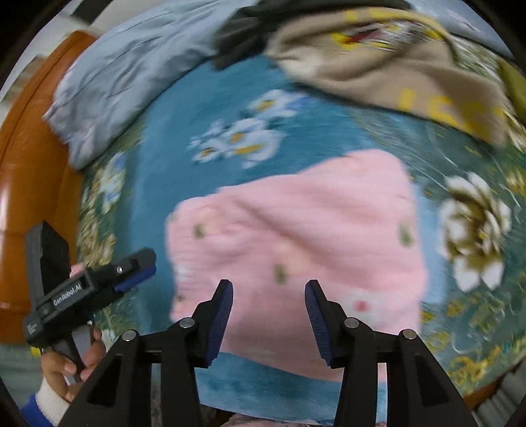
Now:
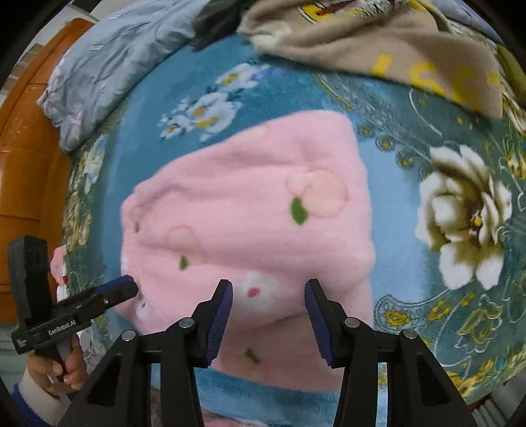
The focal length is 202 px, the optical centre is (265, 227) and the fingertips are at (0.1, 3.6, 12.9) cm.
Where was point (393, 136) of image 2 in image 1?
[418, 170]
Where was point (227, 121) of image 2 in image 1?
[271, 150]
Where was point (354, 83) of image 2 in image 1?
[383, 118]
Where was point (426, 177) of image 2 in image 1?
[444, 203]
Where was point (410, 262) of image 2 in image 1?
[432, 272]
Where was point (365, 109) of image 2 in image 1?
[395, 145]
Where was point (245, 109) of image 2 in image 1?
[288, 139]
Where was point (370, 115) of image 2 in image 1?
[399, 151]
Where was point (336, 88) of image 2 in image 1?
[369, 123]
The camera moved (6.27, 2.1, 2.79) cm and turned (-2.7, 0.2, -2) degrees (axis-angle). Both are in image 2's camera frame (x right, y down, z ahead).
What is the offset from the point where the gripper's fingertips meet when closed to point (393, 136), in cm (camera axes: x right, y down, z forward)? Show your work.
Same point in image 1: (418, 170)
Lens distortion: too large to triangulate
Depth ~ 16.9 cm
Right of the camera ~ 13.8 cm
Down from the camera ~ -9.8 cm
From the fingertips = (right, down, depth) - fingertips = (13.8, -9.8, 16.9) - (0.1, 3.6, 12.9) = (13.7, -13.4, 4.0) cm
Would closing now pinch that exact spot? no
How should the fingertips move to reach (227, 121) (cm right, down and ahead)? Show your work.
Same point in image 1: (271, 150)
Lens distortion: too large to triangulate
Depth ~ 25.0 cm
Right of the camera ~ -5.3 cm
Down from the camera ~ -14.8 cm
From the fingertips = (right, down, depth) - fingertips = (-5.3, -14.8, 25.0) - (0.1, 3.6, 12.9) = (-5.4, -18.4, 12.1) cm
Would closing now pinch that exact spot? no
